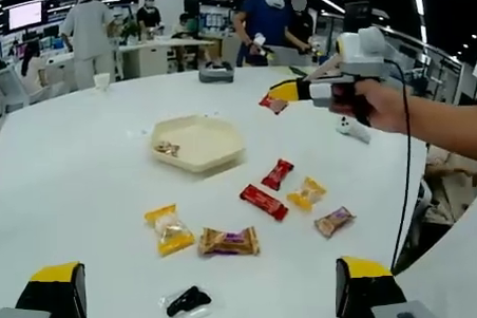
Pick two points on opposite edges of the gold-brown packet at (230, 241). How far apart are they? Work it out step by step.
Physical size ≈ 8.2 cm
Endpoints: (198, 241), (258, 241)
Size in the image = 258 − 198 = 60 px
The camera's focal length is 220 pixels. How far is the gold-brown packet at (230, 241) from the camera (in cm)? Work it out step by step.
Distance from the camera = focal length × physical size / size in the image = 220 × 8.2 / 60 = 30.1 cm
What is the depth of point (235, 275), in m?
0.259
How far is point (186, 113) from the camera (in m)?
0.672
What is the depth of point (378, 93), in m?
0.231
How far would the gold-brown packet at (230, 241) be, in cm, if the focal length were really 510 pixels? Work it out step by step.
Distance from the camera = focal length × physical size / size in the image = 510 × 8.2 / 60 = 69.7 cm
